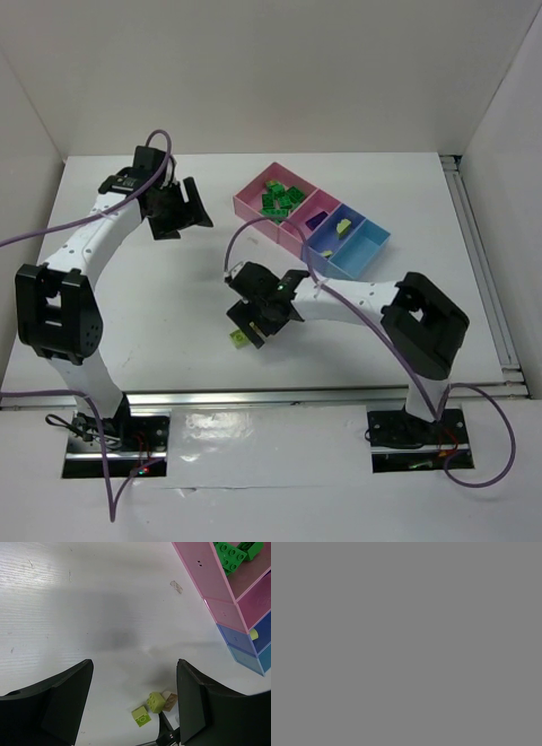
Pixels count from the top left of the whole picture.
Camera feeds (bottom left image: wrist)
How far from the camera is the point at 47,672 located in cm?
26.4

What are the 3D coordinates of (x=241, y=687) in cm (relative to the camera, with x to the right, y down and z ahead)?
(32.1, 12.6, 49.6)

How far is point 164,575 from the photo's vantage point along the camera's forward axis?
0.273 m

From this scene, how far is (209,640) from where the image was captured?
14.53 inches

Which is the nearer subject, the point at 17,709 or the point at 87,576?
the point at 17,709

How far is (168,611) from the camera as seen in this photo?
0.302 meters

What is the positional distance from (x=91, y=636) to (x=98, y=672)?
68 mm

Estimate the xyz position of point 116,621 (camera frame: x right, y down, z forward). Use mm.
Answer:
(-31, -39, 274)

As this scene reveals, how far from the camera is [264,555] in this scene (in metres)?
0.278

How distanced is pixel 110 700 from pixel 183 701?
24.5cm

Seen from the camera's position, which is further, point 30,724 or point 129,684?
point 129,684

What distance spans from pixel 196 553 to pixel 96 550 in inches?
5.51

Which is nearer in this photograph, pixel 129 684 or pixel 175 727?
pixel 129 684

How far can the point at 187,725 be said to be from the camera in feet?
0.344

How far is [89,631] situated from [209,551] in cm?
20.2

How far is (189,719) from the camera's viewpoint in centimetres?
9.9

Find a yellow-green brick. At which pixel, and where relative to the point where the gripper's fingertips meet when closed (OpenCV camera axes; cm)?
(254,632), offset (25.3, -4.2, 19.3)

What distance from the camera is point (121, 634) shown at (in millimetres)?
286
